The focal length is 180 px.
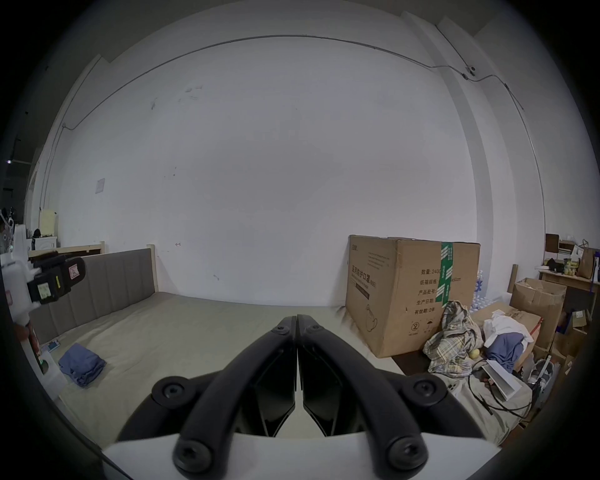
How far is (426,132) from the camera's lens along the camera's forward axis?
1.11 m

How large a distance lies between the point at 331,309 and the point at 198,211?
3.792 feet

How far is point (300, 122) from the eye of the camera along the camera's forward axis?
1116 millimetres

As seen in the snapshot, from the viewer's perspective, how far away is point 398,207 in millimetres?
1152

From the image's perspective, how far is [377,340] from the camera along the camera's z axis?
0.63 m

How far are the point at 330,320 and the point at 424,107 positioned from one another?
6.622 feet

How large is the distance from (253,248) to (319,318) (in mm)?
616

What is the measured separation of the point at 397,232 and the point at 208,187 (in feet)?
4.61

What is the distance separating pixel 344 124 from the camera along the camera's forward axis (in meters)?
1.12

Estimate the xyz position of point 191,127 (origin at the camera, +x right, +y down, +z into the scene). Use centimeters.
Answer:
(-90.5, -94.7, 110.0)

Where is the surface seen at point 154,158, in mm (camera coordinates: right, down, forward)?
(-1286, -726, 1105)

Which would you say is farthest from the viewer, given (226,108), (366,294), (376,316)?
(226,108)

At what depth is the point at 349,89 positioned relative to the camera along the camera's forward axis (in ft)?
3.59

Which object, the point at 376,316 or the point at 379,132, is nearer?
the point at 376,316

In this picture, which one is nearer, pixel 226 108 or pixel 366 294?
pixel 366 294

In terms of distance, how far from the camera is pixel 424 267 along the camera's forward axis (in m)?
0.57

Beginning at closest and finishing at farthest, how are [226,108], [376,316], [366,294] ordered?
[376,316], [366,294], [226,108]

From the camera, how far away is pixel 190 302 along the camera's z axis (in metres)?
1.05

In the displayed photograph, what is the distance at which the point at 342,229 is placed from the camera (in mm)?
1163

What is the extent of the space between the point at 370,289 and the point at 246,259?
80.1 cm

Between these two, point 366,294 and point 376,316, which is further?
point 366,294

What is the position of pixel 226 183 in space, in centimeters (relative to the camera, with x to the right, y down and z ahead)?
(-51.6, -39.6, 113.3)

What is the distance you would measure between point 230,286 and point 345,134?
137.1 cm
